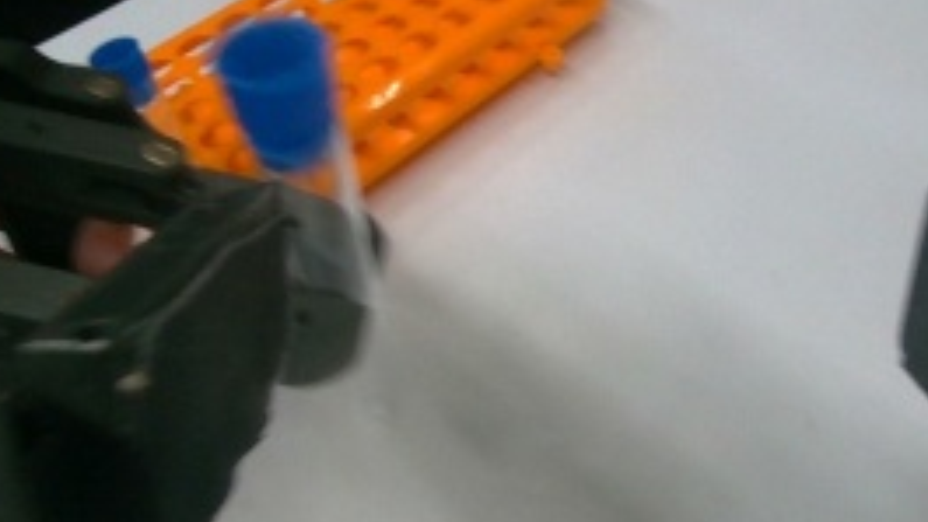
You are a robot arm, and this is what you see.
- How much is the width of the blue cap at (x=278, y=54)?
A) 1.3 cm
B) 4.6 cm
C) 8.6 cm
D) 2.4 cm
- A
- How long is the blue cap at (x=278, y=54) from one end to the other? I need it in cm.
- 2.1 cm
